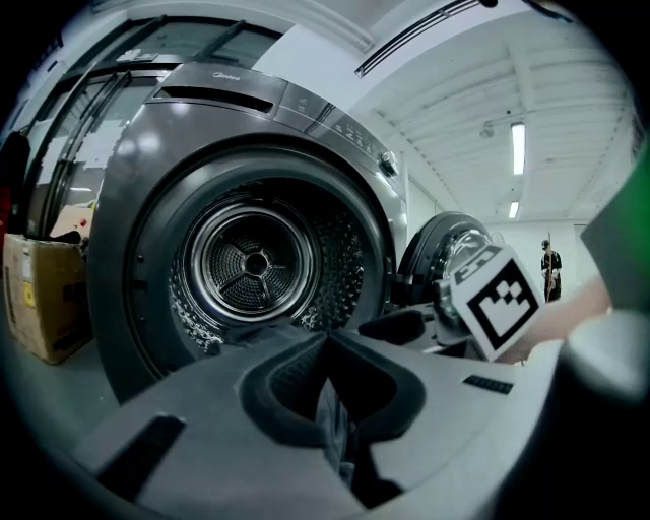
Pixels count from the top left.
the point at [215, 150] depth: 6 inches
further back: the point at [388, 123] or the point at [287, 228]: The point at [388, 123]
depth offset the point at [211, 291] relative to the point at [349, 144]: 10 inches
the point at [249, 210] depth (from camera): 23 inches
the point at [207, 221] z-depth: 19 inches
